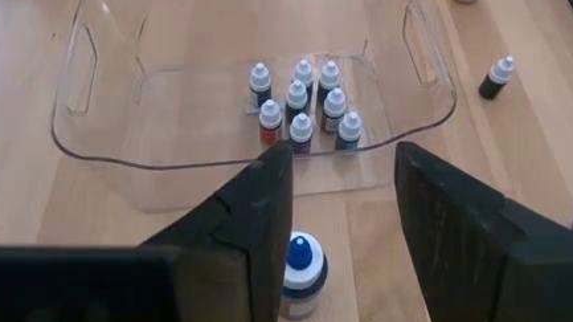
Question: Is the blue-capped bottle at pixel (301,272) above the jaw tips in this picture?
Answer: No

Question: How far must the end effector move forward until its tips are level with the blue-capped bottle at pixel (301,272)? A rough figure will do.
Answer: Roughly 9cm

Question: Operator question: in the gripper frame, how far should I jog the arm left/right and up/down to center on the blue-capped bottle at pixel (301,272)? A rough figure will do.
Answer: 1cm left and 11cm down

